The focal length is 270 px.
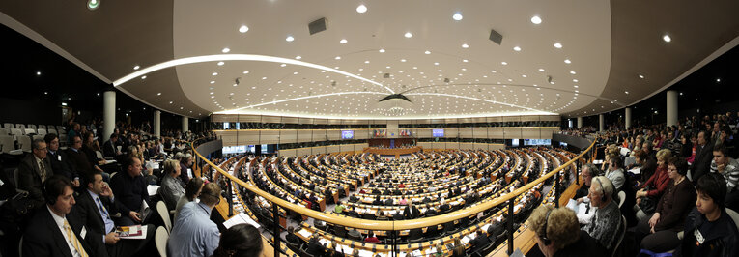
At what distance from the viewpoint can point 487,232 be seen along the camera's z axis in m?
5.82

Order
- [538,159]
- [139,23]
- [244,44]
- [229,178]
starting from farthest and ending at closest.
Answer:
[538,159]
[244,44]
[139,23]
[229,178]

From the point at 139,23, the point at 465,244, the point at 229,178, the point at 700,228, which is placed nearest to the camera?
the point at 700,228

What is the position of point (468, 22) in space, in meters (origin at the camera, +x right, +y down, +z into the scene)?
(2.32, -2.49, 6.25)

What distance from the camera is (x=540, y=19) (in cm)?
557

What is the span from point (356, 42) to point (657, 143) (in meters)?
10.4

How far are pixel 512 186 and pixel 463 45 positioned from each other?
26.3ft

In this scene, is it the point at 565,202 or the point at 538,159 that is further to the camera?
the point at 538,159

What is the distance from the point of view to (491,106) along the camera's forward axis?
1044 inches

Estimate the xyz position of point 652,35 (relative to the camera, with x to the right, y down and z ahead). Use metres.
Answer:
(5.73, -1.89, 5.38)

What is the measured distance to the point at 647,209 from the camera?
9.88 ft

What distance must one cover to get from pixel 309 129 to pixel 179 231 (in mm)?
32205

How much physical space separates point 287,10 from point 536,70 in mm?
9060

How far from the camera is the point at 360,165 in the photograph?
85.3 feet

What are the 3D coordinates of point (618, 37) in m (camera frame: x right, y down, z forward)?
(5.46, -2.00, 5.83)

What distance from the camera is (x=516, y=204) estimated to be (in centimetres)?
870

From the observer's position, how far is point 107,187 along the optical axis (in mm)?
2918

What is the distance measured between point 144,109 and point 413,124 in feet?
105

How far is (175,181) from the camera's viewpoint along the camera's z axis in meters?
3.65

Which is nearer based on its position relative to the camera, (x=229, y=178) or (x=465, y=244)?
(x=229, y=178)

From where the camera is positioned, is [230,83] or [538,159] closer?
[230,83]

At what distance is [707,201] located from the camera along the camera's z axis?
1.82 m

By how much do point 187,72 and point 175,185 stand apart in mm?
6599
